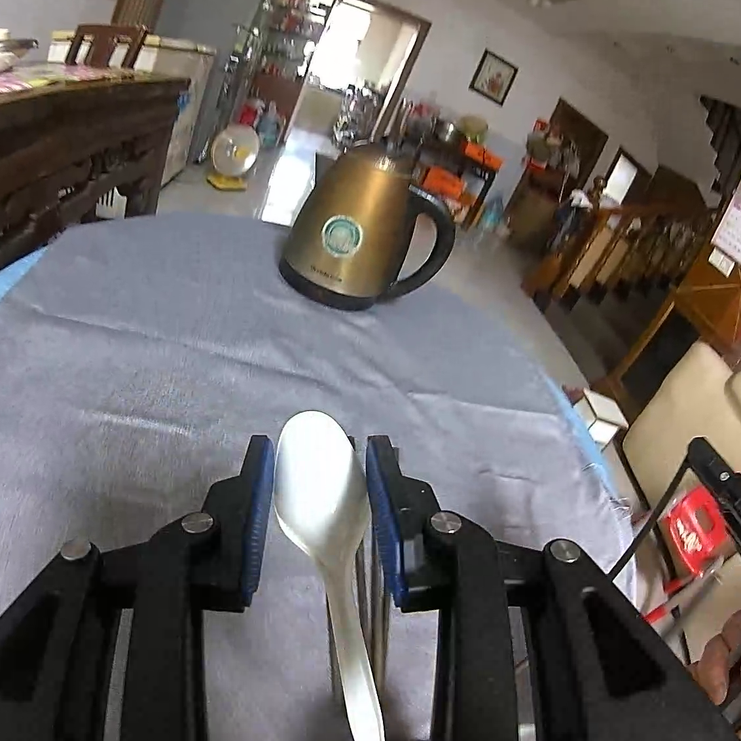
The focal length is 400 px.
Is it correct to say that the brass electric kettle at pixel x=346, y=248 sits nearer to the camera than the white spoon at pixel x=321, y=484?
(1) yes (2) no
2
Suppose the white spoon at pixel x=321, y=484 were placed in the brass electric kettle at pixel x=346, y=248's spot. Would it appear larger in the camera image than it does now?
(1) no (2) yes
1
Suppose the picture is drawn on a screen starting at its top row. Which shows up first, the white spoon at pixel x=321, y=484 or the brass electric kettle at pixel x=346, y=248?
(1) the brass electric kettle (2) the white spoon
1
